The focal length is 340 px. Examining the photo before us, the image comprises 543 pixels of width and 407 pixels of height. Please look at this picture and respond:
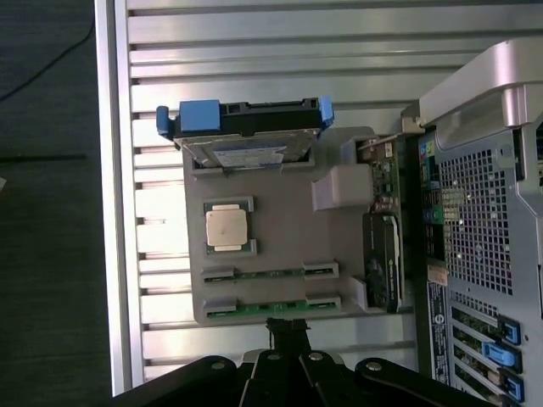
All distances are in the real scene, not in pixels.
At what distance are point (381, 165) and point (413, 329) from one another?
0.647ft

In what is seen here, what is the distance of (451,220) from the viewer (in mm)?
314

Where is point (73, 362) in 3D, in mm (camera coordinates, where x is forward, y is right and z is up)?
(1188, -711, -559)

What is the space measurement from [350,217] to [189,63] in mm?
255

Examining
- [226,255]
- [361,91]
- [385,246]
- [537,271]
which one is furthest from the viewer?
[361,91]

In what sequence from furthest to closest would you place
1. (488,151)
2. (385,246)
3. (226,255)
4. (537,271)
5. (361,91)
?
(361,91) > (226,255) > (385,246) > (488,151) > (537,271)

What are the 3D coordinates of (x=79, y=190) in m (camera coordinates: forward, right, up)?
(1.215, -0.702, 0.063)

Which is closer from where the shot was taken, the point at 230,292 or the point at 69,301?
the point at 230,292

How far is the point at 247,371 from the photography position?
10.5cm

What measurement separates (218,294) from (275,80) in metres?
0.25

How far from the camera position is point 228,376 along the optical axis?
0.317 feet

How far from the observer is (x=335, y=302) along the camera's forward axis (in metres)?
0.35

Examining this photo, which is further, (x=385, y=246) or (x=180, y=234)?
(x=180, y=234)

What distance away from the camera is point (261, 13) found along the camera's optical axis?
0.39 meters

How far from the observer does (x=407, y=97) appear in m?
0.39

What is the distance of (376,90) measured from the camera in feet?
1.27

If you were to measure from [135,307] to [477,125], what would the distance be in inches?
15.16

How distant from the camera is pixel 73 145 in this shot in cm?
122.3

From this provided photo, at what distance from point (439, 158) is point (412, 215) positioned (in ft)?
0.25

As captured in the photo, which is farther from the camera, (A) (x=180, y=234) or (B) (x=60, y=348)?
(B) (x=60, y=348)

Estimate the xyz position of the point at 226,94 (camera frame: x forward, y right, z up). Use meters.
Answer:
(0.384, -0.050, 0.130)

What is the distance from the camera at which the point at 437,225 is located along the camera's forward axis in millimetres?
340

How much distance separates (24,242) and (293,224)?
49.24 inches
